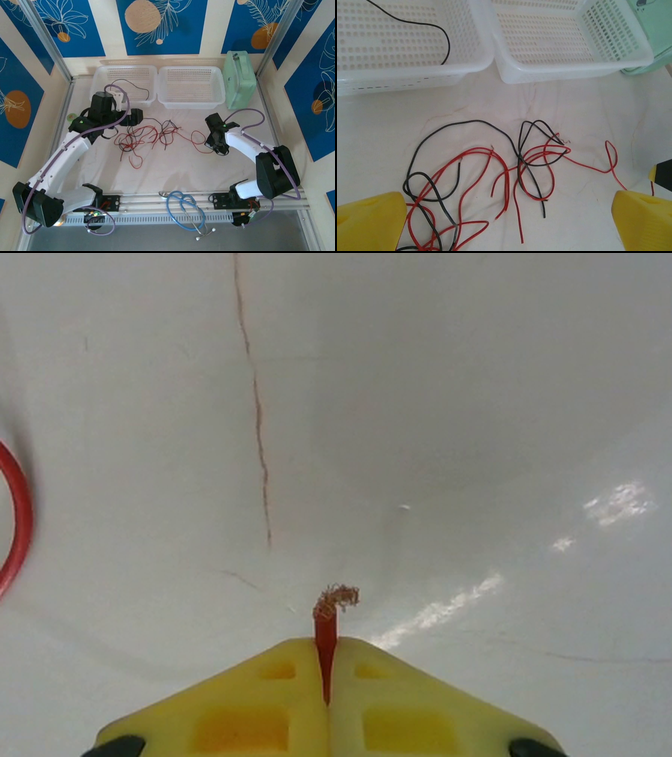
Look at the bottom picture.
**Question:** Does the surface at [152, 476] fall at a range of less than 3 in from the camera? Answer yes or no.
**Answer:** no

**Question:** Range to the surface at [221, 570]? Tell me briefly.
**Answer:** The surface at [221, 570] is at a depth of 11.9 cm.

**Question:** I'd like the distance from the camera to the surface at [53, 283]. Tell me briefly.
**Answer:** Seen from the camera, the surface at [53, 283] lies at a depth of 10.2 cm.

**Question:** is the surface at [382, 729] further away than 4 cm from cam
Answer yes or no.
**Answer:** yes

